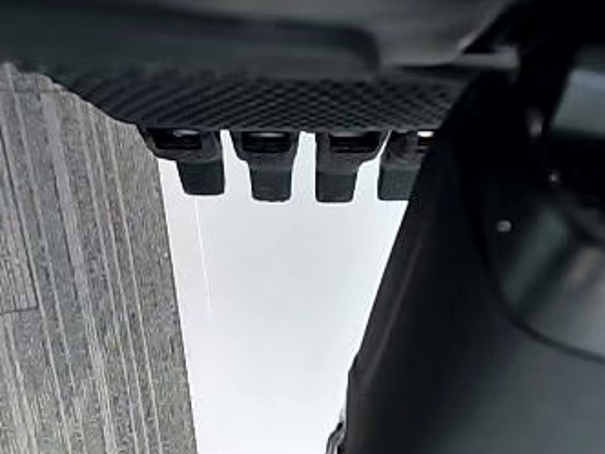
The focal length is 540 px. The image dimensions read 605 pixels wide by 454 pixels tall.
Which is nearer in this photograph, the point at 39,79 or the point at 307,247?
the point at 307,247

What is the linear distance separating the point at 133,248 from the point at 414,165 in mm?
535

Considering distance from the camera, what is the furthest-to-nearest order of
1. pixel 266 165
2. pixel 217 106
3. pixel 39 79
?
1. pixel 39 79
2. pixel 266 165
3. pixel 217 106

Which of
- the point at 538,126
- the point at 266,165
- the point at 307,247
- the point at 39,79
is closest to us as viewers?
the point at 538,126

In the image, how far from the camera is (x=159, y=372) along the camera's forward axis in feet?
2.101

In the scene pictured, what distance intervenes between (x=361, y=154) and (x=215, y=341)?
0.471 metres

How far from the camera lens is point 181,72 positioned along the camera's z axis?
2.89 inches

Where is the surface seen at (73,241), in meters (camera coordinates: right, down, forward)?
(-0.245, 0.016, 0.584)

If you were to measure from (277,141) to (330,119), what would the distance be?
0.180 ft

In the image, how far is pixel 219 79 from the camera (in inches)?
3.11

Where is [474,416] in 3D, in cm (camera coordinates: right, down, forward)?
(1.6, 1.8, 4.9)

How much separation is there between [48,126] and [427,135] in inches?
21.28

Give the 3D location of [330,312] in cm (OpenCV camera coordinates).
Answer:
(2.1, 6.2, 38.8)

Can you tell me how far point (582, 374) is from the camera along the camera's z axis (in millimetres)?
45

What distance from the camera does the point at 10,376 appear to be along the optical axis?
1.801 feet

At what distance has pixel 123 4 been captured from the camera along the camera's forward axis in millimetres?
50

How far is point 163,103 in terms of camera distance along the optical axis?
8.8 cm

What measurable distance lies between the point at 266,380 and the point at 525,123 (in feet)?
1.534

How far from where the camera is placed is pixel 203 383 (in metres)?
0.616

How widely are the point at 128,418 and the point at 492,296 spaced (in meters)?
0.653

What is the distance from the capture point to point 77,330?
0.587 meters

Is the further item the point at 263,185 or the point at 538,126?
the point at 263,185

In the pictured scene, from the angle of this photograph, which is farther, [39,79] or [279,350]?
[39,79]
